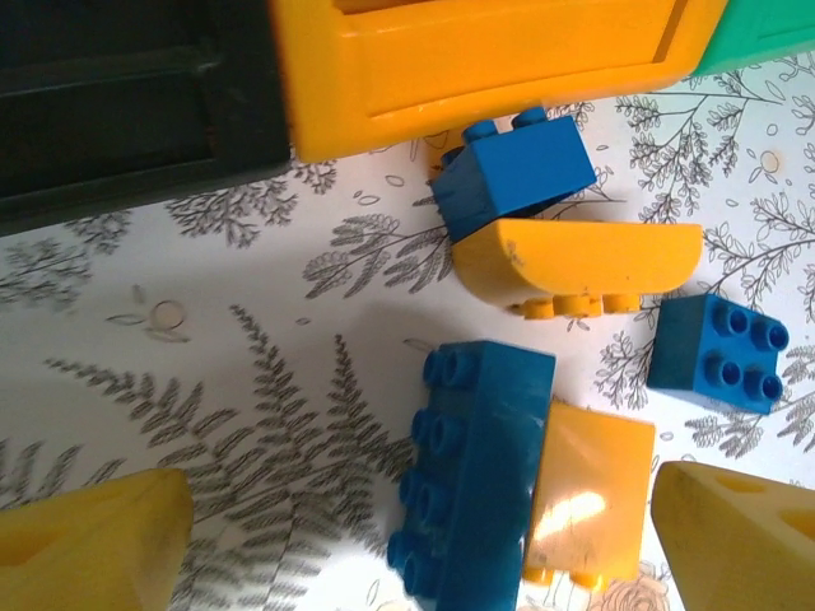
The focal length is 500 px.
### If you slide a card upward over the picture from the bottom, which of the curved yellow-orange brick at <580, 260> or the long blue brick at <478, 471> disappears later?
the curved yellow-orange brick

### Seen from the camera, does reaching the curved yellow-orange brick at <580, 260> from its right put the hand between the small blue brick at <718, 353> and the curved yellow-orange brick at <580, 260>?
yes

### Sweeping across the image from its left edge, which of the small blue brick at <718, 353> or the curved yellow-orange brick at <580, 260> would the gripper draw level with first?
the curved yellow-orange brick

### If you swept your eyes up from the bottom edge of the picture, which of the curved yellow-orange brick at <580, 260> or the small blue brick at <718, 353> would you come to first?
the small blue brick

